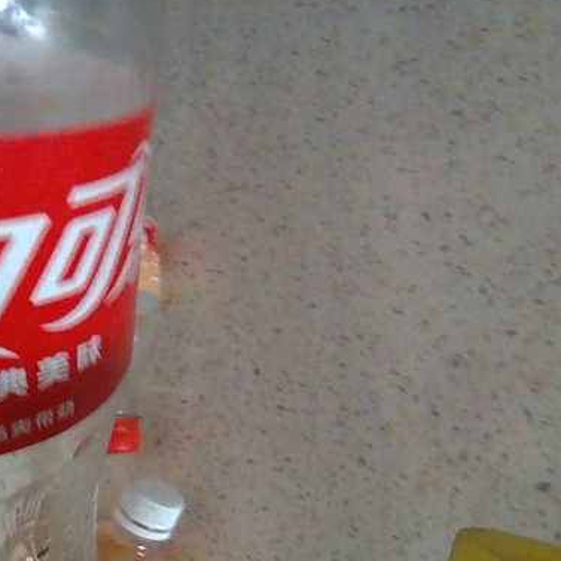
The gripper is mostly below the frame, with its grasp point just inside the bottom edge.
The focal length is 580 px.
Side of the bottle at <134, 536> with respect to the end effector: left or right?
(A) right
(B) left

B

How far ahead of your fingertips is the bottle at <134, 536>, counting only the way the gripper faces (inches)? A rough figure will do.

5 in

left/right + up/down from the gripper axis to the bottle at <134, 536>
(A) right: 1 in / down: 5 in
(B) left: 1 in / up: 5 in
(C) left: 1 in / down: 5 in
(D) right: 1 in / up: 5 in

C

